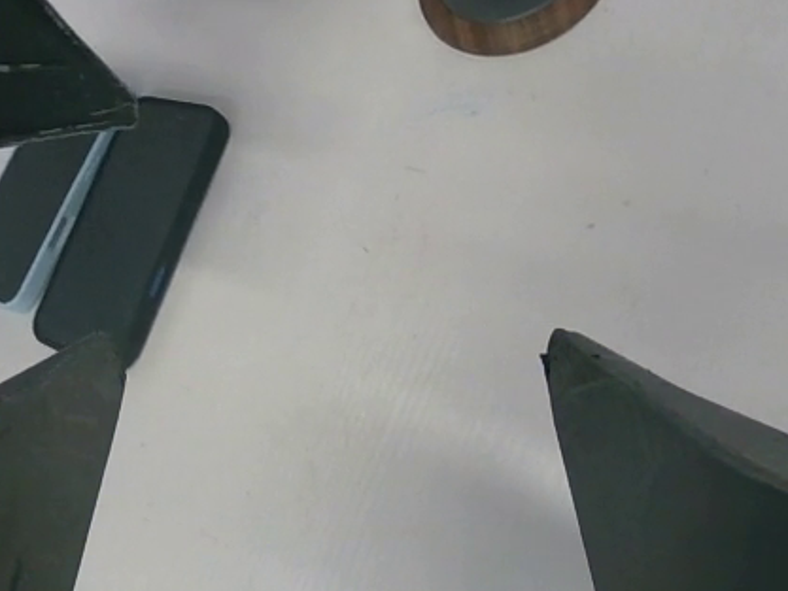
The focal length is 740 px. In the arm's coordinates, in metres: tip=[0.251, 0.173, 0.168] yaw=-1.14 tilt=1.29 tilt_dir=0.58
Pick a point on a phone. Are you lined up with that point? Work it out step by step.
Phone: at (108, 282)
Going straight down, the gripper lands at: (518, 443)
Offset right in the image ≈ -0.208 m
Offset up in the image ≈ 0.094 m
Image right, in the arm's axes = (cos(yaw), sin(yaw)) = (cos(-1.14), sin(-1.14)) = (0.418, -0.909)
Image up, in the arm's axes = (-sin(yaw), cos(yaw)) = (0.909, 0.418)
Move = offset right · image right + offset up · image up = -0.208 · (0.418, -0.909) + 0.094 · (0.909, 0.418) = (-0.001, 0.228) m
Goal = tip + move = (0.251, 0.173) + (-0.001, 0.228) = (0.250, 0.401) m
Distance to move = √((-0.001)² + 0.228²) = 0.228 m
Lined up (within 0.02 m)? 0.228 ≥ 0.02, so no
